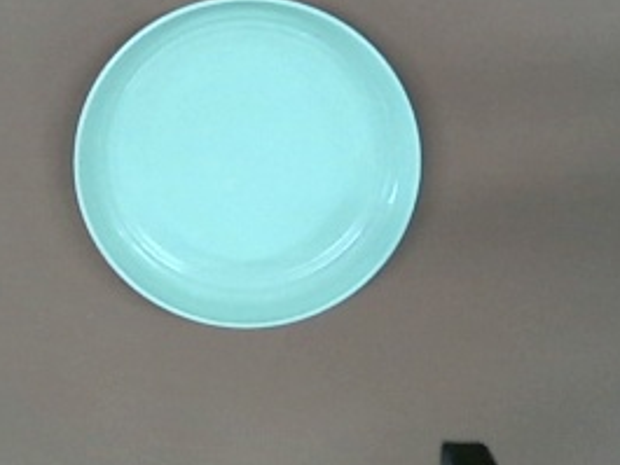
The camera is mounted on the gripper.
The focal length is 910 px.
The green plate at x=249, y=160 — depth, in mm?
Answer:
535
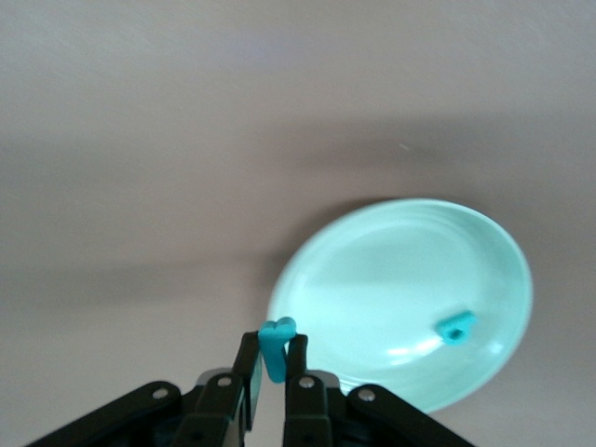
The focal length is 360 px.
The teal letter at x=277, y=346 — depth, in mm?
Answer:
149
